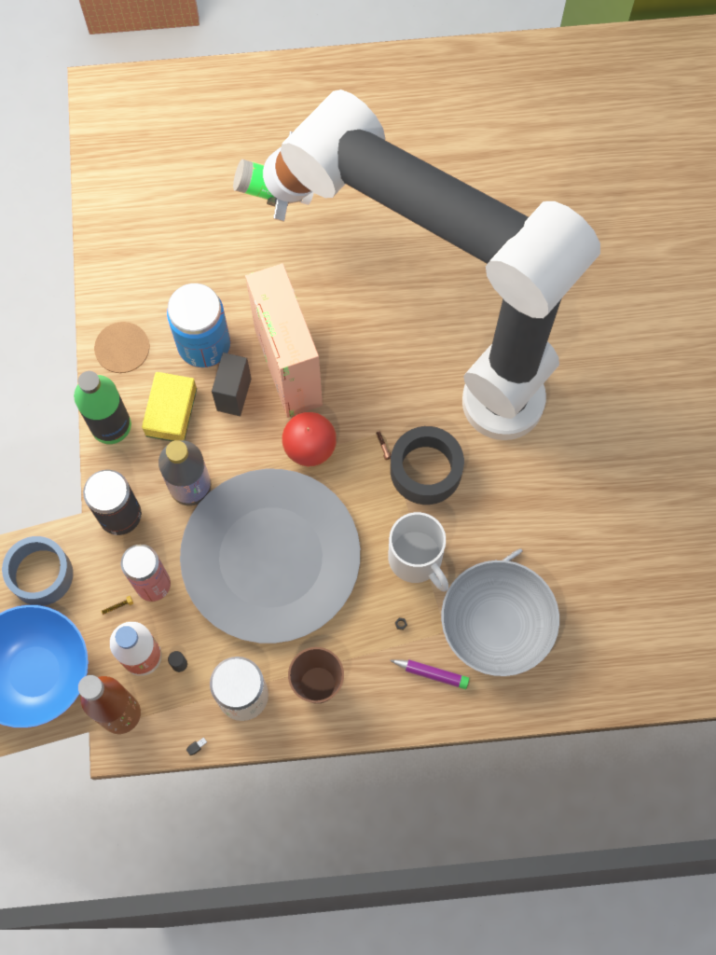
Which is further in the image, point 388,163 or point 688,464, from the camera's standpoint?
point 688,464

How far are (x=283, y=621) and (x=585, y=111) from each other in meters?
0.996

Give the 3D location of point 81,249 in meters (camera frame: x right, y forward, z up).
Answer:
(-0.446, 2.206, 0.368)

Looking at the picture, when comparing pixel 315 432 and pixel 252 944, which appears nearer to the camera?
pixel 315 432

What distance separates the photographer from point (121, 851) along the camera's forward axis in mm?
2624

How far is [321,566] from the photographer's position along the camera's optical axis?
2.037m

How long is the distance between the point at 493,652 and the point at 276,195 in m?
0.737

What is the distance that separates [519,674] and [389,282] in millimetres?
657

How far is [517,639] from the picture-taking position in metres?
2.002

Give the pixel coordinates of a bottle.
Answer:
(102,408)

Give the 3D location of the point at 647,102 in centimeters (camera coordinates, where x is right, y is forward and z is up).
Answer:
(48.4, 228.9, 62.8)

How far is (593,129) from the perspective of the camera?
2.273m

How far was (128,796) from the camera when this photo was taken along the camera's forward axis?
2.656 metres

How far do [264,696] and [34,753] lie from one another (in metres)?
0.945

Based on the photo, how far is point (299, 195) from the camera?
1.967 meters

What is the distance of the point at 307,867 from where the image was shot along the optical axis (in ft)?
8.576

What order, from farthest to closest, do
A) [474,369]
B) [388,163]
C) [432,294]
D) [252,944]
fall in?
1. [252,944]
2. [432,294]
3. [474,369]
4. [388,163]

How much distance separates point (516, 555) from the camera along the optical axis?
2.037 metres
